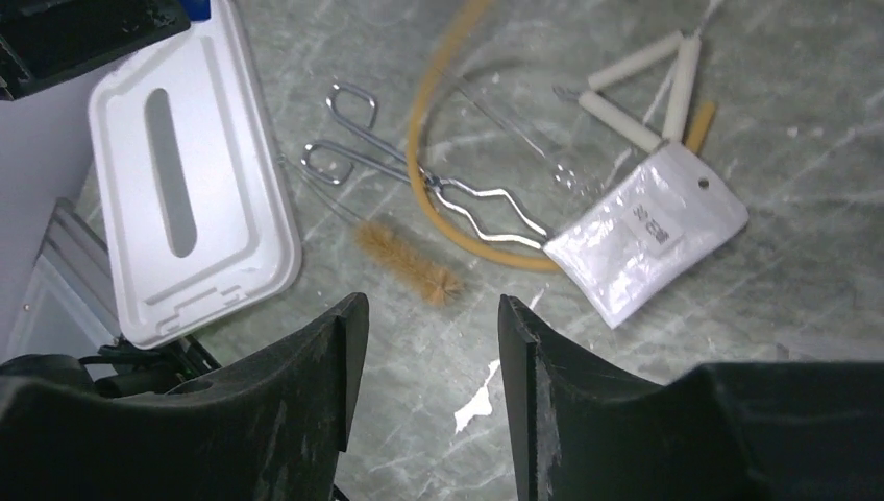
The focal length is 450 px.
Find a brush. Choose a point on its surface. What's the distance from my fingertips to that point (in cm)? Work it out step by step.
Where the fingertips would meet: at (432, 305), depth ~ 14.9 cm
Brush: at (408, 263), depth ~ 30.9 cm
Ahead = object depth - fingertip depth = 30.9 - 14.9 = 16.0 cm
Right of the fingertips ~ -2.3 cm
Down from the fingertips ~ -0.8 cm
Straight-line distance = sqrt(ahead**2 + right**2 + down**2) = sqrt(16.0**2 + (-2.3)**2 + (-0.8)**2) = 16.2 cm
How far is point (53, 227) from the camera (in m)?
0.527
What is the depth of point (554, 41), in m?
0.290
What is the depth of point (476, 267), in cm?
30.7
